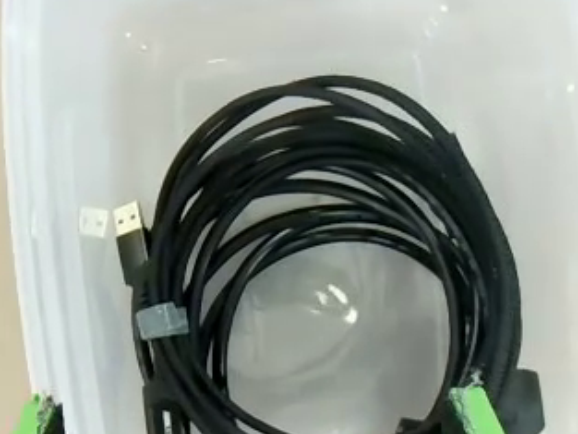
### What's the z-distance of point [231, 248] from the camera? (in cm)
27.9 cm.

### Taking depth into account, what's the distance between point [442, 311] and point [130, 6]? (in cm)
19.7 cm.

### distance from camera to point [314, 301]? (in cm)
30.0 cm.

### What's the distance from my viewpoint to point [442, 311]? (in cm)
30.9 cm.

